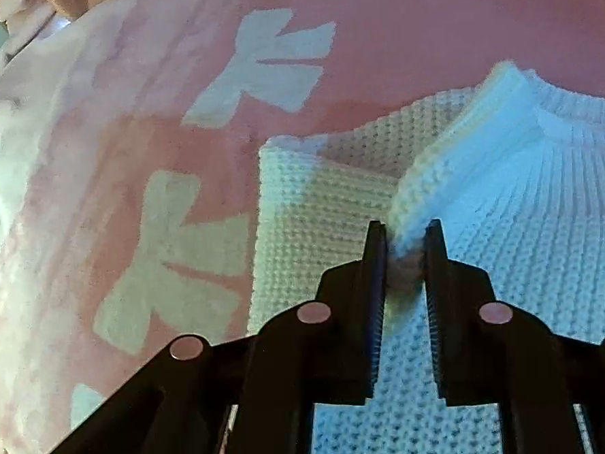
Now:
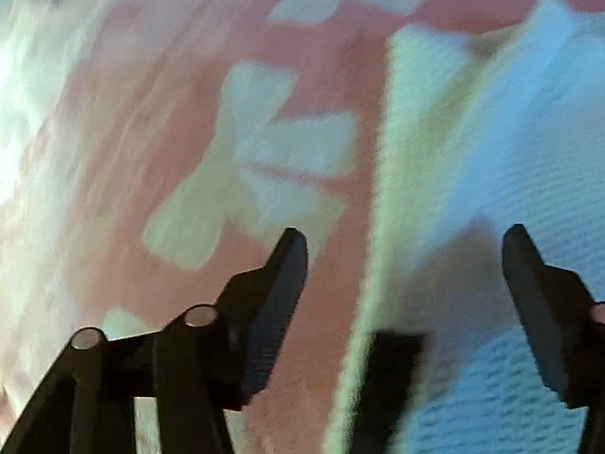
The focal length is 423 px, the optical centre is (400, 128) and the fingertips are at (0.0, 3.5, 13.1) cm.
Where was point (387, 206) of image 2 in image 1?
[256, 306]
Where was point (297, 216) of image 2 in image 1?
[204, 310]
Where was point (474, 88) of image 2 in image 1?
[325, 195]
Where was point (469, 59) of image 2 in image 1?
[321, 166]
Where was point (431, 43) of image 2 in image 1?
[290, 153]
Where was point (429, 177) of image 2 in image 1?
[287, 280]
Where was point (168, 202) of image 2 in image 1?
[110, 296]
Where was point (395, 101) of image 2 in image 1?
[262, 210]
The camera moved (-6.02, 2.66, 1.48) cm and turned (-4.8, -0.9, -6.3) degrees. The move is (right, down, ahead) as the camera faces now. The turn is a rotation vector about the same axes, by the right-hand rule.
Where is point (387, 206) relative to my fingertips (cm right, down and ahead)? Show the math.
Same point in image 1: (256, 306)
Lens distortion: too large to triangulate
Estimated depth ≈ 15.6 cm
Right of the camera = (x - centre x) × depth / focal length = (387 - 400) × 15.6 / 423 = -0.5 cm
Down from the camera = (y - centre y) × depth / focal length = (206 - 128) × 15.6 / 423 = 2.9 cm
From the fingertips = (right, down, depth) - fingertips = (-0.5, 2.9, 15.6) - (0.0, 3.5, 13.1) = (-0.5, -0.6, 2.5) cm
If I closed now, would that point be between the fingertips? no
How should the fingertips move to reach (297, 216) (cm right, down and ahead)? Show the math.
Same point in image 1: (204, 310)
Lens distortion: too large to triangulate
Estimated depth ≈ 17.6 cm
Right of the camera ≈ -4.5 cm
Down from the camera ≈ 3.8 cm
From the fingertips = (right, down, depth) - fingertips = (-4.5, 3.8, 17.6) - (0.0, 3.5, 13.1) = (-4.5, 0.3, 4.5) cm
If I closed now, would that point be between the fingertips? no
